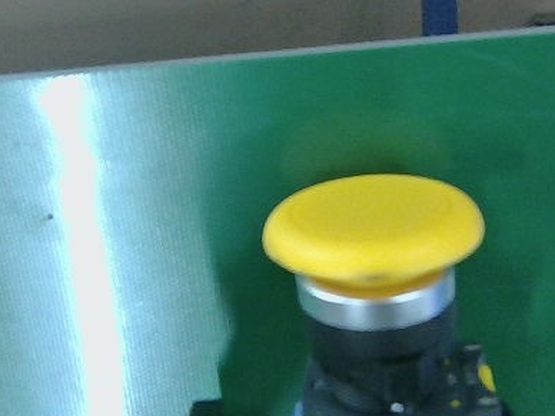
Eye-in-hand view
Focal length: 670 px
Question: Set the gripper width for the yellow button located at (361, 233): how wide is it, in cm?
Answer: 4.0 cm wide.

